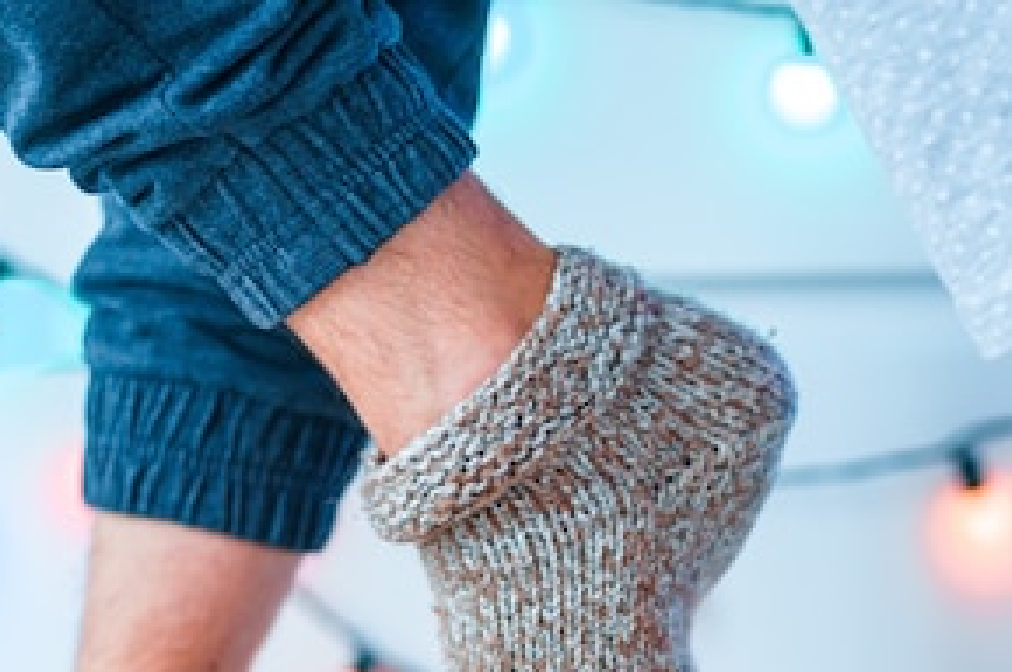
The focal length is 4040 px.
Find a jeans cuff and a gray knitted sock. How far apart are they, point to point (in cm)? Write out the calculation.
Jeans cuff: pixel (323, 190), depth ≈ 127.9 cm
Gray knitted sock: pixel (593, 631), depth ≈ 138.5 cm
Offset in the image plane ≈ 15.9 cm
Depth offset = 138.5 - 127.9 = 10.6 cm
Distance = √(offset in the image plane² + depth offset²) = √(15.9² + 10.6²) = 19.1 cm
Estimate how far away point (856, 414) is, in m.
1.79
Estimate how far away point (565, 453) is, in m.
1.36
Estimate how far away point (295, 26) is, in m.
1.26
